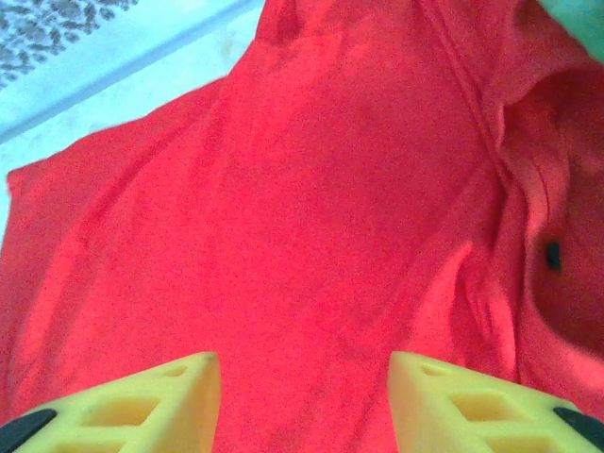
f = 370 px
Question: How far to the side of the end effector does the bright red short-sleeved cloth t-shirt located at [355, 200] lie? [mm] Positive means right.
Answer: +36

